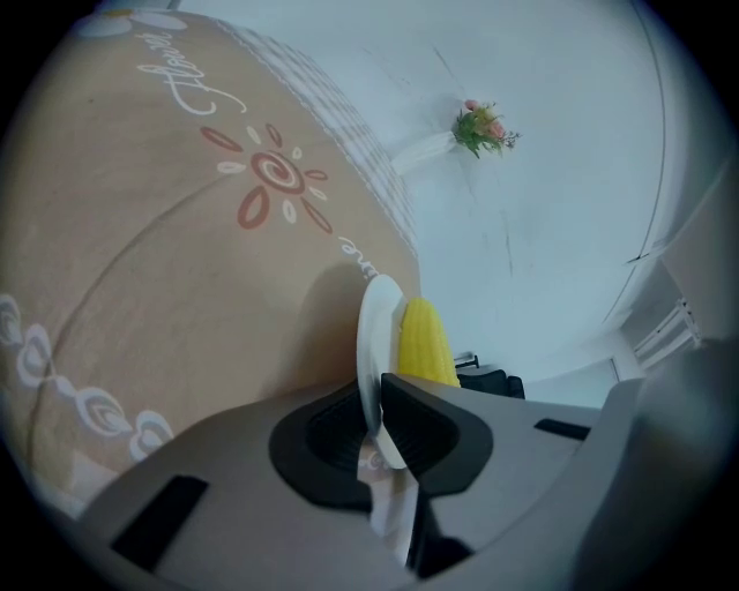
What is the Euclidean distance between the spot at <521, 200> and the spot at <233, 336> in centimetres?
84.8 centimetres

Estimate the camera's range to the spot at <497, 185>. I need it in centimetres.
49.6 centimetres

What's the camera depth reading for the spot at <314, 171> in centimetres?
14.4 centimetres

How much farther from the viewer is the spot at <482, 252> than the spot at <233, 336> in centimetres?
65.7 centimetres

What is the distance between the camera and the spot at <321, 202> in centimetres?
14.0 centimetres

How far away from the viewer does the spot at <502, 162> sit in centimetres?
43.1 centimetres

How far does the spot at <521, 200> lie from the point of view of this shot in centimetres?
50.7 centimetres

